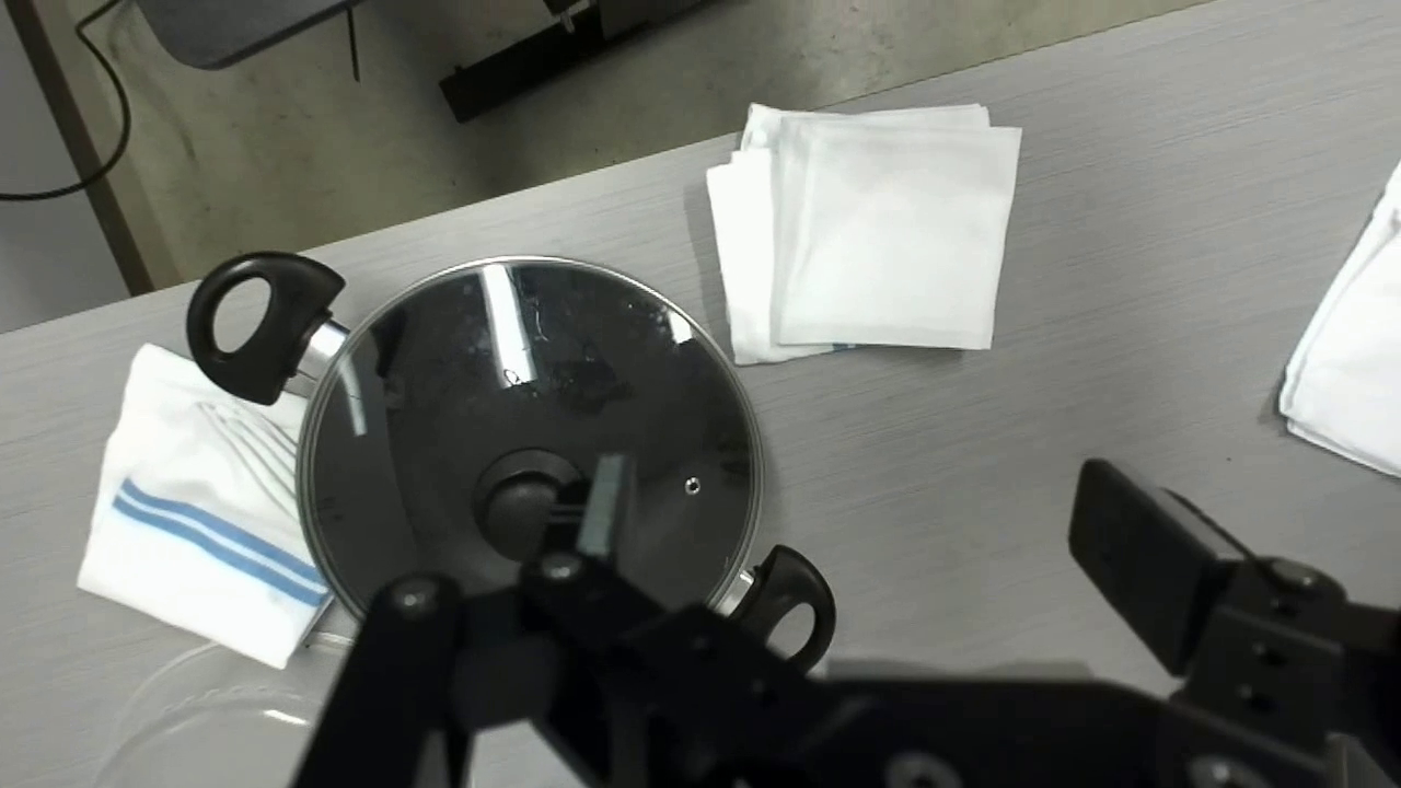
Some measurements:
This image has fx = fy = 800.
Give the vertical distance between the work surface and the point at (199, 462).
Its height is 1.9 centimetres.
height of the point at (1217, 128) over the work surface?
Its height is 0.0 centimetres.
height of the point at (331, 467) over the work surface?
It's 10.1 centimetres up.
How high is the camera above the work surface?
The camera is at 51.6 centimetres.
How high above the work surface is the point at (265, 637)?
It's 2.9 centimetres up.
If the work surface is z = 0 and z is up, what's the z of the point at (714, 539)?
Its height is 10.4 centimetres.
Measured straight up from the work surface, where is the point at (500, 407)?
Its height is 10.6 centimetres.
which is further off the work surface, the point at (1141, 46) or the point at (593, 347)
It's the point at (593, 347).
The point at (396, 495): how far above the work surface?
Its height is 10.4 centimetres.
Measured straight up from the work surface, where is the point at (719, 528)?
It's 10.4 centimetres up.
